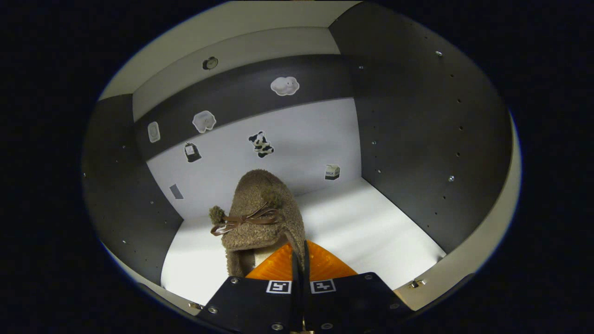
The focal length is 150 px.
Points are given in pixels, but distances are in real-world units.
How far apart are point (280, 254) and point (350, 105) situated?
312 millimetres

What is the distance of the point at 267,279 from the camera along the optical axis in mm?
72

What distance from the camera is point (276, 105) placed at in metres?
0.243

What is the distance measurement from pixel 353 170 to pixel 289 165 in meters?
0.159

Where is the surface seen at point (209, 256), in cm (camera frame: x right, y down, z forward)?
(-17.2, 19.0, 20.4)

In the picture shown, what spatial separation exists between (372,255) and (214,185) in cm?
34.0

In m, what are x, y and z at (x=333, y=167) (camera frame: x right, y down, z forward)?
(0.082, -0.009, 0.331)

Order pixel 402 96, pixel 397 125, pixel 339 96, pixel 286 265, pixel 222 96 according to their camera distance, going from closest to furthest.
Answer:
pixel 286 265, pixel 402 96, pixel 397 125, pixel 222 96, pixel 339 96

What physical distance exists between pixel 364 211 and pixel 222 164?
30.2cm

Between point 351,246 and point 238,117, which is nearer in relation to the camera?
point 351,246

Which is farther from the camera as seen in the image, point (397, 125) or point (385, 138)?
point (385, 138)

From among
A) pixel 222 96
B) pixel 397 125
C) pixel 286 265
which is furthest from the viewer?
pixel 222 96

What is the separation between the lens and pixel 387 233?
0.189 m

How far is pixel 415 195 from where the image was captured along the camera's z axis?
176 mm

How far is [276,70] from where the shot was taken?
0.209m

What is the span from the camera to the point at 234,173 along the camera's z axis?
289mm

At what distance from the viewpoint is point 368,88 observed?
199 mm

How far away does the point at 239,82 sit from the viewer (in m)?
0.206

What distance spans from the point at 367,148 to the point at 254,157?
238mm

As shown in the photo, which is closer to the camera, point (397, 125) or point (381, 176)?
point (397, 125)

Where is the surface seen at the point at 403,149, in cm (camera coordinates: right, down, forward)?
(16.2, -3.7, 18.3)

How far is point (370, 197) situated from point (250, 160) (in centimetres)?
26.4

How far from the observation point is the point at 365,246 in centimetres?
18.1
